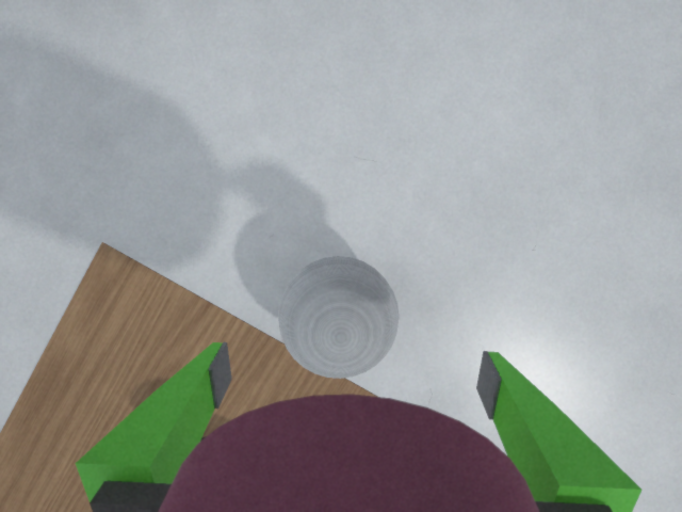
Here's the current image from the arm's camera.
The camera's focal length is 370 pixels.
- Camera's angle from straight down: 9 deg
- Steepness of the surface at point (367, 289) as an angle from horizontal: 48 deg
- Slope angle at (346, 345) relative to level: 9 deg
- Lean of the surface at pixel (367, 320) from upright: 65 deg
